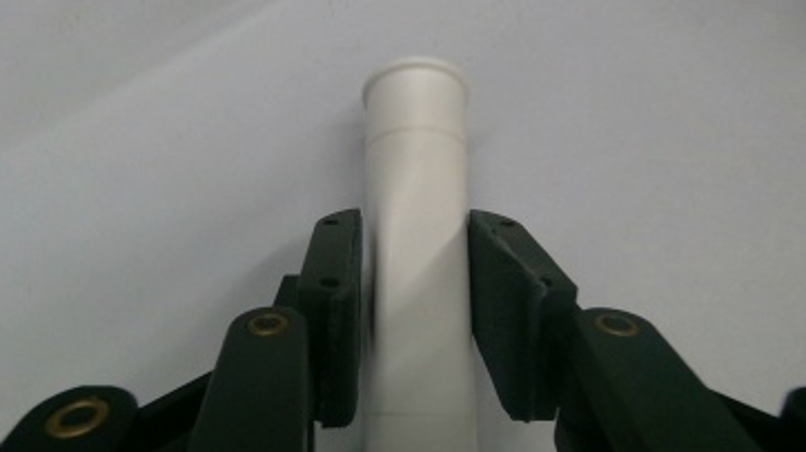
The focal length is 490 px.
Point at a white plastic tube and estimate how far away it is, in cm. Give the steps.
Position in the image: (417, 148)
Edges: (375, 273), (469, 272)
Span in the image = √((469 − 375)² + (273 − 272)²) = 94 px
Real span ≈ 1.8 cm
Depth = focal length × real span ÷ span in the image = 490 × 1.8 ÷ 94 = 9.4 cm
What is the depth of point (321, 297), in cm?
7.6
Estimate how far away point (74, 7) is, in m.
0.139
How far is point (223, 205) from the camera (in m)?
0.121
